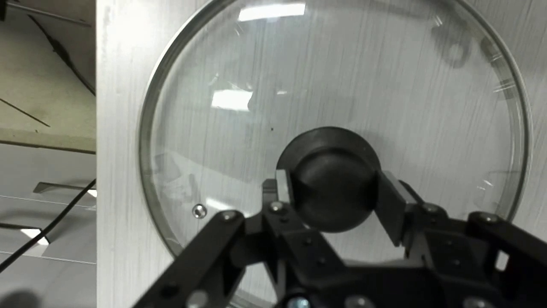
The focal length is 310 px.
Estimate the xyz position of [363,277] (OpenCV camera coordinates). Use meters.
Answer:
(0.025, 0.035, 0.089)

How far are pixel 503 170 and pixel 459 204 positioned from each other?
0.125ft

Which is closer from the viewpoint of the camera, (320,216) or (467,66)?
(320,216)

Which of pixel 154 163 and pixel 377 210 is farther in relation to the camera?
pixel 154 163

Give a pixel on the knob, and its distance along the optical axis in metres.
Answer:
(330,179), 0.158 metres

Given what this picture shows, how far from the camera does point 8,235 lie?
0.578 meters

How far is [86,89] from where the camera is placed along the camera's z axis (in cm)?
115.9

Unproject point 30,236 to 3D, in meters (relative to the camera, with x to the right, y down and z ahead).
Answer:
(-0.442, 0.147, 0.568)

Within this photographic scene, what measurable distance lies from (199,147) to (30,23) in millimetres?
1257

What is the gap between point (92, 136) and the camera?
119.6cm

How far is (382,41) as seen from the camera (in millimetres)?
212

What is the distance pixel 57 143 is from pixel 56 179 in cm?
43.4

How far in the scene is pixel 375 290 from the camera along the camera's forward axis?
0.086 m

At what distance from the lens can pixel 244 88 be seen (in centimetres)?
22.2

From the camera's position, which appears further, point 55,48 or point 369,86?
point 55,48

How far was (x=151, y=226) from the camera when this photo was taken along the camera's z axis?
24.5cm

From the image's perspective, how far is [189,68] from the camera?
21.8 centimetres

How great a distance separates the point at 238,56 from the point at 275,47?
0.088 ft
